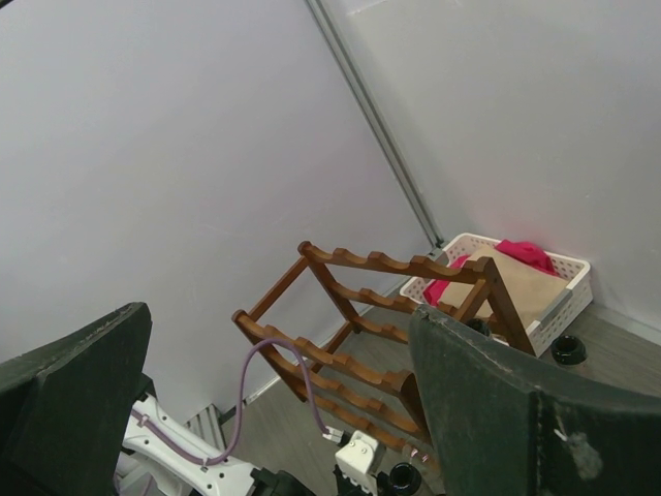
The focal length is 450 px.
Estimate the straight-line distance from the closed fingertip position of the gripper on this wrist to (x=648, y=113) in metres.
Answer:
0.564

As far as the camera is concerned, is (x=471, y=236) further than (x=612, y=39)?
Yes

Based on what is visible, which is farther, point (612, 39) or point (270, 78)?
point (270, 78)

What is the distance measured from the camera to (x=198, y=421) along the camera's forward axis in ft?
3.564

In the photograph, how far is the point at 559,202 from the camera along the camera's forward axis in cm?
74.9

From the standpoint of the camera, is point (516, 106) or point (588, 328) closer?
point (516, 106)

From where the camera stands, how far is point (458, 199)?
1014 mm

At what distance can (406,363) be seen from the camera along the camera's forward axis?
3.040 ft

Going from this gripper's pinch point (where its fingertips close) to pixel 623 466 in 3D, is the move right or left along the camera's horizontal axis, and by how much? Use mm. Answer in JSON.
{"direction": "right", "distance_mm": 55}

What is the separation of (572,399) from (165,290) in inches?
39.57

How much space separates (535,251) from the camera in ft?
2.809

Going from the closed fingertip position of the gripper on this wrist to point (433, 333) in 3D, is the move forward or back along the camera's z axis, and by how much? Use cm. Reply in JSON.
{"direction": "back", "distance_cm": 2.3}

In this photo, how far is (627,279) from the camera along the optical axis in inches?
29.11

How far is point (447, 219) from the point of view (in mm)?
1112

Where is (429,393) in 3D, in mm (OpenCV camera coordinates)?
(28, 41, 129)

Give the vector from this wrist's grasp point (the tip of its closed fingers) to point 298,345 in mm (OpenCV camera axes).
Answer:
(-33, 135, 557)

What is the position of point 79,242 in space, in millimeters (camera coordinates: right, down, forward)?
(-523, -12, 879)

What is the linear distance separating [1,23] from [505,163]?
0.914 m

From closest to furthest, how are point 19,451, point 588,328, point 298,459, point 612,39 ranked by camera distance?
point 19,451
point 612,39
point 588,328
point 298,459

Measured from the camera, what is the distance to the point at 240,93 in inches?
36.54

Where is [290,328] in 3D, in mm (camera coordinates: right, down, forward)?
(-104, 206, 1144)

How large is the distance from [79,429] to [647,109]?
63.1 centimetres

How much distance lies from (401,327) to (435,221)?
31.9 centimetres

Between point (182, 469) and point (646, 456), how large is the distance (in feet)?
1.837

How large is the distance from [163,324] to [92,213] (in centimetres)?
30.1

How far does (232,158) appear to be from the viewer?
960mm

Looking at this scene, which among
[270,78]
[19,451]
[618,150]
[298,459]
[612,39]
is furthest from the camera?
[270,78]
